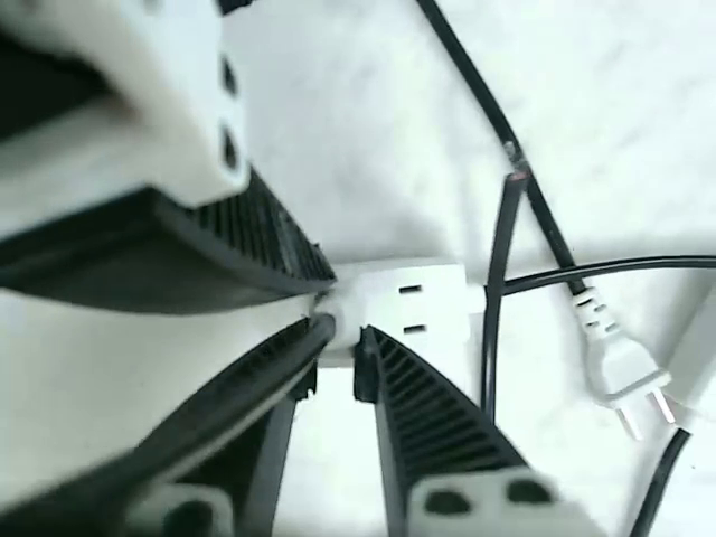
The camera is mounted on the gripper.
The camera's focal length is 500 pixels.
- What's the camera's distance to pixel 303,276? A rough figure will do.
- Approx. 11 cm.
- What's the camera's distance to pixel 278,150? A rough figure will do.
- Approx. 17 cm.
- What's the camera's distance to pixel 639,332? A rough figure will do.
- Approx. 19 cm.
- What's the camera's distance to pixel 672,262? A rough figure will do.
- Approx. 18 cm.
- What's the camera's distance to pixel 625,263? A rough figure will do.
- Approx. 18 cm.
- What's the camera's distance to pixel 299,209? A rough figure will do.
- Approx. 18 cm.
